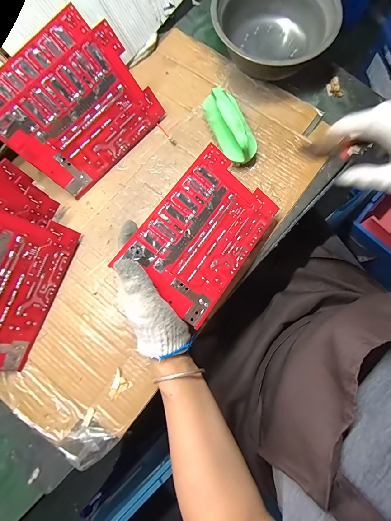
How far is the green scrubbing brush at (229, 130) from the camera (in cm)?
38.7
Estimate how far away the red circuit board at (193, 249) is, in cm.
32.1
